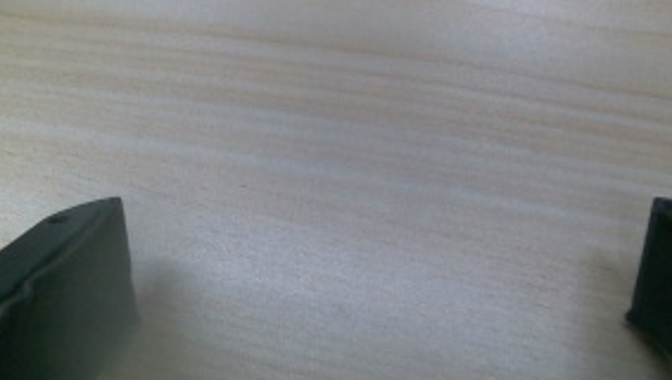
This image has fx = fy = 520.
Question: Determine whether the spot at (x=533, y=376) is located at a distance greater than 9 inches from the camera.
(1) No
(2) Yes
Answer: (1)

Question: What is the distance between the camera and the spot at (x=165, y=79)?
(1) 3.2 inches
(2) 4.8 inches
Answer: (2)

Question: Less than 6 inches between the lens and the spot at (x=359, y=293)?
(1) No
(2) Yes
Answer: (2)

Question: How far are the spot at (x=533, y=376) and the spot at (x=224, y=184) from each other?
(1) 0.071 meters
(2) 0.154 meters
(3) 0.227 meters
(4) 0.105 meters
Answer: (1)

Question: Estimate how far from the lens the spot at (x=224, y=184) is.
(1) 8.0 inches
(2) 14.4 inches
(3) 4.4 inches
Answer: (3)

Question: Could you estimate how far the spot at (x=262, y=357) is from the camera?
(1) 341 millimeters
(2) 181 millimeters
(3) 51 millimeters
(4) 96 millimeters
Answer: (4)

